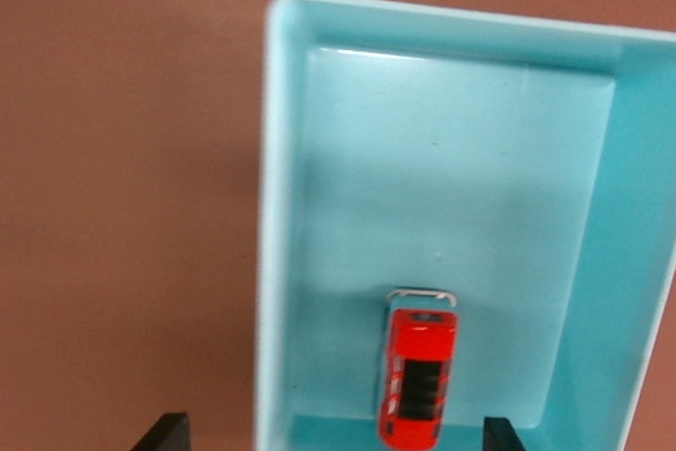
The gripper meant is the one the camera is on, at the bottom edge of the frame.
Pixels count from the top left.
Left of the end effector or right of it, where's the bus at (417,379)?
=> Going by the photo, right.
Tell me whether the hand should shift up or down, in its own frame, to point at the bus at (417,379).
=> Move the gripper down.
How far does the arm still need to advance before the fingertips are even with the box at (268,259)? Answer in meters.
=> It's 0.140 m.
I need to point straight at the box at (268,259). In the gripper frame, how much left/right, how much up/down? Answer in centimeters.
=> Shift 5.1 cm left and 3.7 cm up.
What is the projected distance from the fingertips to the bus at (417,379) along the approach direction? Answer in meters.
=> About 0.180 m, forward only.
